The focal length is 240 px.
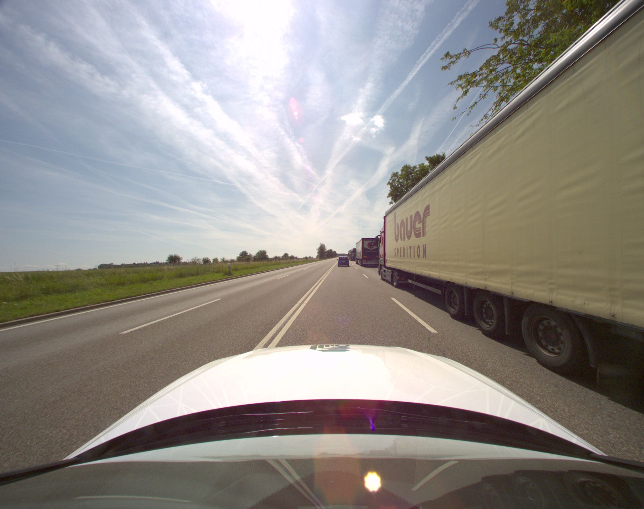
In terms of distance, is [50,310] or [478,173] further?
[50,310]

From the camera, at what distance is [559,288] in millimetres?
2967

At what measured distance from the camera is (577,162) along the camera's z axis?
2.74 m

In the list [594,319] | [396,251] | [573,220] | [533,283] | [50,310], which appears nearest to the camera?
[594,319]

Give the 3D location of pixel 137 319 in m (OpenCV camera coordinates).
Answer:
(-4.86, 1.69, 6.20)

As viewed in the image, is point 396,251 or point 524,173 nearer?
point 524,173

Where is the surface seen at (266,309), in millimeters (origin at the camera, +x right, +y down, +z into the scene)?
(-1760, 1637, 7101)

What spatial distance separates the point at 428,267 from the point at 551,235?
425 cm

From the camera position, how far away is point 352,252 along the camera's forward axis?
73.9m

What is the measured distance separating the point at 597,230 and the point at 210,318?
7.14 m

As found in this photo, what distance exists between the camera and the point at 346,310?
22.1ft

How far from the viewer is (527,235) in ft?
11.4

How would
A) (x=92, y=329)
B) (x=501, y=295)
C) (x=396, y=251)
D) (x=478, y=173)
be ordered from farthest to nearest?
(x=396, y=251) → (x=92, y=329) → (x=478, y=173) → (x=501, y=295)

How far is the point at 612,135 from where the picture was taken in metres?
2.39

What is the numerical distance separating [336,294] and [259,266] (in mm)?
21741

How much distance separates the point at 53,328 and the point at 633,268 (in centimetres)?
976

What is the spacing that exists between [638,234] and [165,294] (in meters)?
13.1

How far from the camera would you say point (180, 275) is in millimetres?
15392

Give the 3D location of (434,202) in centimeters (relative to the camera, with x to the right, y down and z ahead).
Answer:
(302, -139, 672)

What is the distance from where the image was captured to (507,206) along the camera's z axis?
3.89 meters

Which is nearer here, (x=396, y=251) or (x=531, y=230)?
(x=531, y=230)

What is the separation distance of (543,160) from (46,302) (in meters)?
12.9

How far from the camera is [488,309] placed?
446cm
